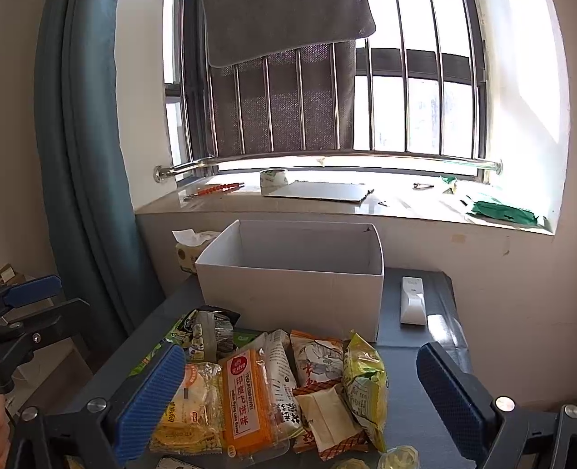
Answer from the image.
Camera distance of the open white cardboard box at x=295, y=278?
37.8 cm

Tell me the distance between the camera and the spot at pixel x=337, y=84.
89.1 cm

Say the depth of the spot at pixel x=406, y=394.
29.0 cm

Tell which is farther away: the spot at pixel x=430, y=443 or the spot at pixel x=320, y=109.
the spot at pixel x=320, y=109

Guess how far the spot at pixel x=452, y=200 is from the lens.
68.6 cm

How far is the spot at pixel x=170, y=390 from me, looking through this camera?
8.8 cm

